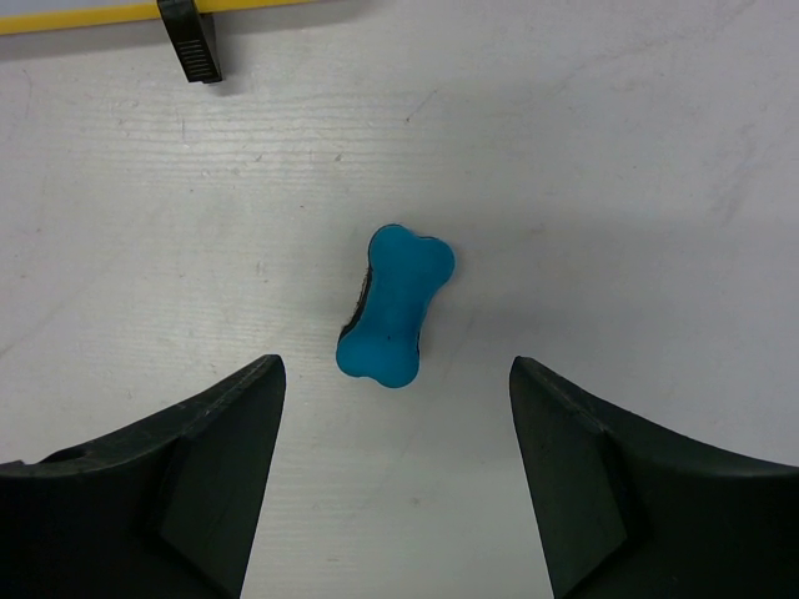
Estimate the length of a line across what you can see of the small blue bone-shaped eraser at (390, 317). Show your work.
Physical span ≈ 6.7 cm
Endpoints: (369, 376), (419, 236)
Span in pixels = sqrt((419 - 369)^2 + (376 - 236)^2) = 149 px
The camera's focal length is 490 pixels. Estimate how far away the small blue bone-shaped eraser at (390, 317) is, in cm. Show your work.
Depth = focal length * physical span / span in pixels = 490 * 6.7 / 149 = 22.0 cm
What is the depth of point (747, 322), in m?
0.254
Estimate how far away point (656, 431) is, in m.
0.087
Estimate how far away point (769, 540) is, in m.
0.049
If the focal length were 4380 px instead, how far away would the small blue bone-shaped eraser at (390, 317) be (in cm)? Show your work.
Depth = focal length * physical span / span in pixels = 4380 * 6.7 / 149 = 197.0 cm
